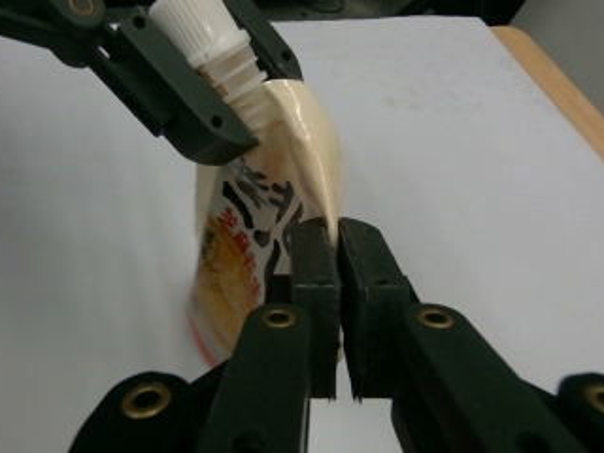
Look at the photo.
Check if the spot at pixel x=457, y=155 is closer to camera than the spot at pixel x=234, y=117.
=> No
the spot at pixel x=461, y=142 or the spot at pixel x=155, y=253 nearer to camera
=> The spot at pixel x=155, y=253
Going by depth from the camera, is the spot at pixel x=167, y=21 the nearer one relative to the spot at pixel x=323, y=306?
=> No
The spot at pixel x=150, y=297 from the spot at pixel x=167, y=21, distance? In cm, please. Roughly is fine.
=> Roughly 17cm
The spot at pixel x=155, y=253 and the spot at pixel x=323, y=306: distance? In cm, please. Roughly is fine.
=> Roughly 19cm
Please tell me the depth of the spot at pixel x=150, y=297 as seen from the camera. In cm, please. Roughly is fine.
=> Roughly 23cm
